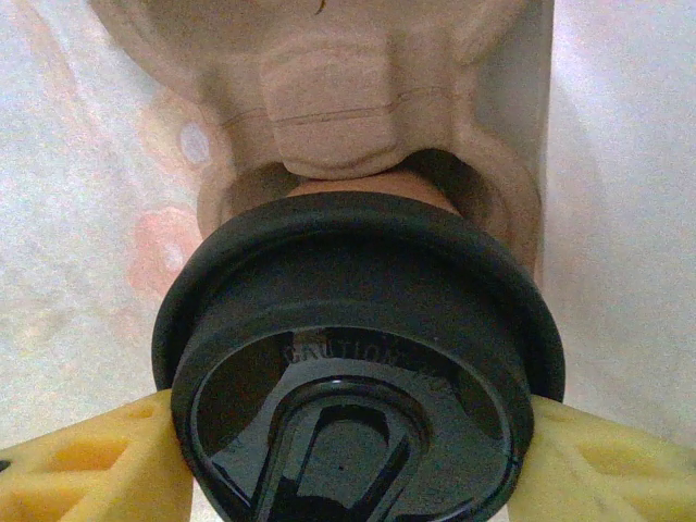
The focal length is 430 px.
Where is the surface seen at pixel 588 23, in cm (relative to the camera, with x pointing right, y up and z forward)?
(6.9, 6.8, 12.1)

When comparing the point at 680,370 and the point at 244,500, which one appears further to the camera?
the point at 680,370

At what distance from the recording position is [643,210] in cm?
15.1

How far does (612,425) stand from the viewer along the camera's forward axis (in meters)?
0.074

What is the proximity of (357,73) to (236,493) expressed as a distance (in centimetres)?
9.4

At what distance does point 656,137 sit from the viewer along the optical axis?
0.135m

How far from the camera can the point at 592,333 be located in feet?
0.613

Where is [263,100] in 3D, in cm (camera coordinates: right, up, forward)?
(-2.1, 4.1, 10.8)

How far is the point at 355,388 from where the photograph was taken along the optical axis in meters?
0.072

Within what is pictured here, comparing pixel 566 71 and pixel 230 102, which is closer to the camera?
pixel 230 102

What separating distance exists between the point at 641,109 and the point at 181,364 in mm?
148

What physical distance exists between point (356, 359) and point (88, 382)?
0.517 ft

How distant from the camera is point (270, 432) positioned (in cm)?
7.8

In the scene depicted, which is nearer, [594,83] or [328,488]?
[328,488]

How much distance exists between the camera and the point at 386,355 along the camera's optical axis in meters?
0.070

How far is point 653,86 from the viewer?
0.127 metres

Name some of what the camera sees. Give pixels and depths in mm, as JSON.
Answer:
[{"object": "black-lidded brown paper cup", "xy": [353, 370], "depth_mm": 72}]

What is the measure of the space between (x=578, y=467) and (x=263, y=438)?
53mm
